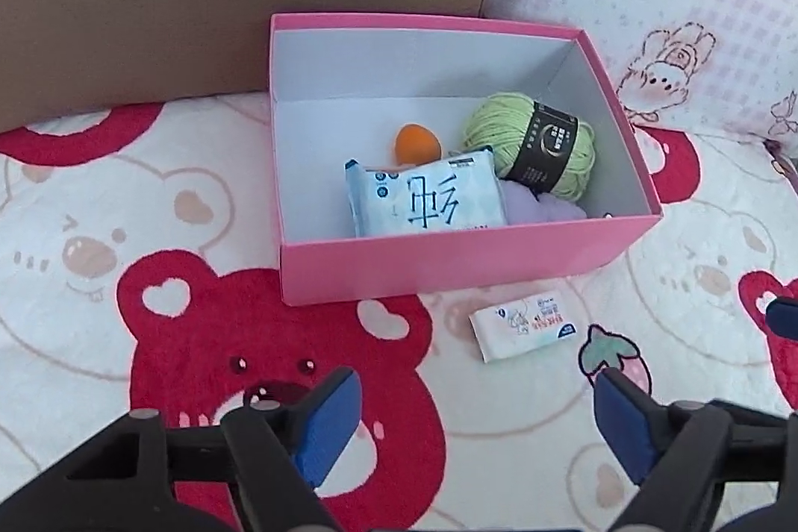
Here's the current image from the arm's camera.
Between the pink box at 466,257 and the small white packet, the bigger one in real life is the pink box.
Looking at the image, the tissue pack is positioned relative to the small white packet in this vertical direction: up.
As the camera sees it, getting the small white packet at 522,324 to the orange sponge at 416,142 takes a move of 8.8 cm left, 15.1 cm up and 2.9 cm forward.
